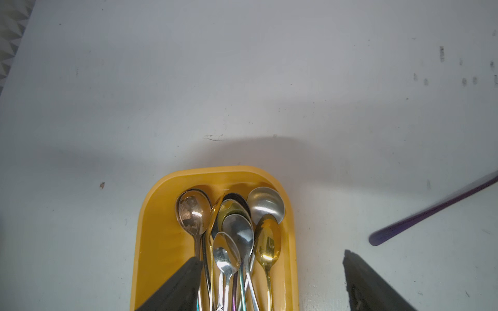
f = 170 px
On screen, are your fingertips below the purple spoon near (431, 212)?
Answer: yes
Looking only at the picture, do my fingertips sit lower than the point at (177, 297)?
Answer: no
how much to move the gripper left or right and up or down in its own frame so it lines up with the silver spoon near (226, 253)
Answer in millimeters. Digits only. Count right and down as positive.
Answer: (-39, 78)
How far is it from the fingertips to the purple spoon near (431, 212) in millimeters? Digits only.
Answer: 215
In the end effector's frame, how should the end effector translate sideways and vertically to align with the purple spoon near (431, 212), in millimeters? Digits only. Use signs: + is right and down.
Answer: (189, 48)
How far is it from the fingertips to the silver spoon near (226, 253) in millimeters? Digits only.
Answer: 108
